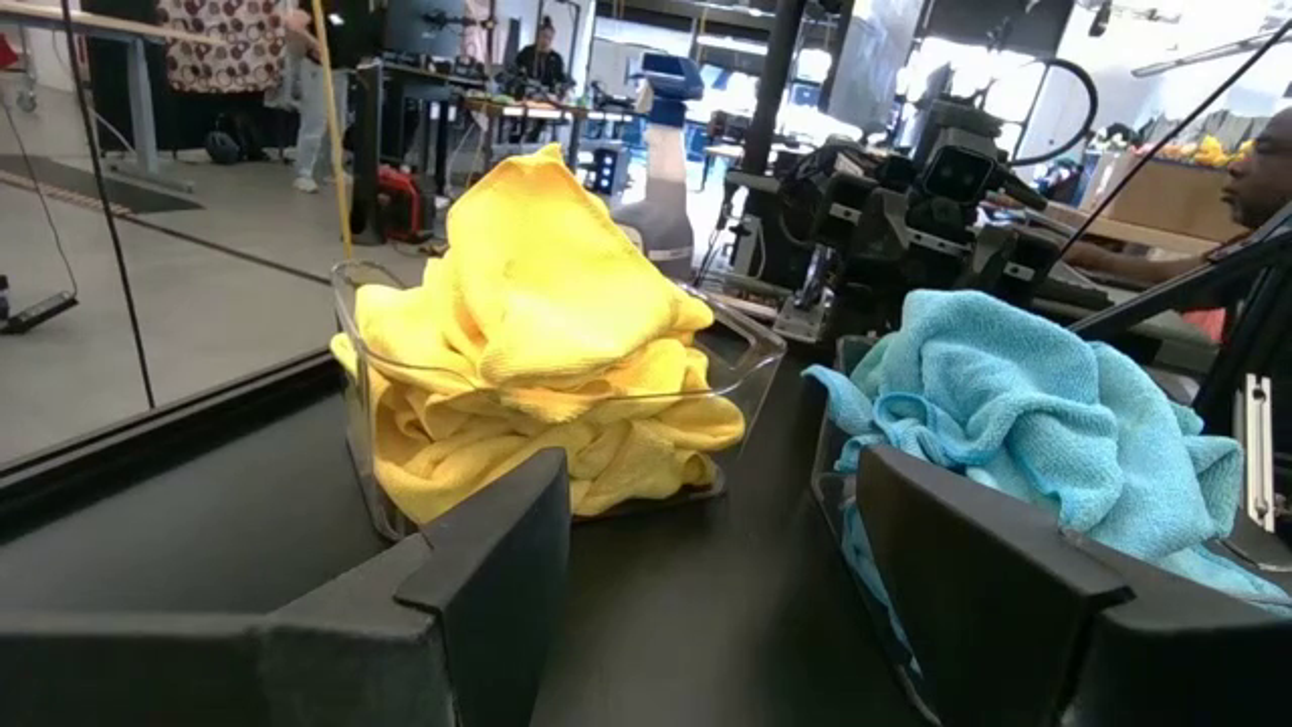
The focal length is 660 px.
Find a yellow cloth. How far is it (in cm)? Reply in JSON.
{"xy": [535, 356], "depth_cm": 29.5}
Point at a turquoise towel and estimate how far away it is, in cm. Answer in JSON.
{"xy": [1020, 404], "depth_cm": 28.2}
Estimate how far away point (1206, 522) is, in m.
0.248
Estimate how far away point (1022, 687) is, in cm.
6.6
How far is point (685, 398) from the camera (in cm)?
38.8
